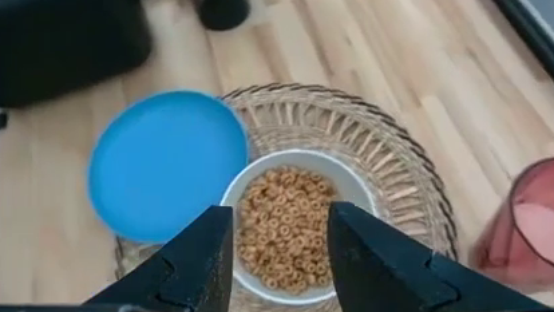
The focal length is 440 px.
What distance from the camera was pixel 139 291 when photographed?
6.1 cm

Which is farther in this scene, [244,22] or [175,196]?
[244,22]

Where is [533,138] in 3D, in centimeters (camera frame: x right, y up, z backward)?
(29.2, 2.1, -51.7)

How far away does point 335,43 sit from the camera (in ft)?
1.98

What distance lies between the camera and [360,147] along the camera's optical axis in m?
0.52

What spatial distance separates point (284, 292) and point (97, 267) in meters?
0.22

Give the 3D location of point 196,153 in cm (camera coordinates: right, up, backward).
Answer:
(-9.9, 0.3, -52.1)

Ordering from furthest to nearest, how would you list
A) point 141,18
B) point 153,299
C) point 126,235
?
point 141,18
point 126,235
point 153,299

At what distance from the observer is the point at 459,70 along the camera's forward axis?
1.862 feet

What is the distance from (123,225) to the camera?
47.6 centimetres

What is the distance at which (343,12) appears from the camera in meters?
0.63

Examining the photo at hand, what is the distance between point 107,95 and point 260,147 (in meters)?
0.24

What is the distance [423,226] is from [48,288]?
42.0 cm

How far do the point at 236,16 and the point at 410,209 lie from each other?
364mm

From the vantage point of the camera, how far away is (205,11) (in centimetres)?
62.8

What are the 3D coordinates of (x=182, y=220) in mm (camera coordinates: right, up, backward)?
(-106, -71, -480)

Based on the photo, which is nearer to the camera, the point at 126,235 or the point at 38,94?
the point at 126,235

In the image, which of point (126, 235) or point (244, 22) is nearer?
point (126, 235)

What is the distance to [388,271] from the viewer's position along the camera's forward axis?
0.07 meters

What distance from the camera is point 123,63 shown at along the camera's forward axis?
59.4 cm

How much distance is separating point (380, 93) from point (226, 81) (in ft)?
0.67

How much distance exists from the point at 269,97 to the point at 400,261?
50.2 cm

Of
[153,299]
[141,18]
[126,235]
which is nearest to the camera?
[153,299]
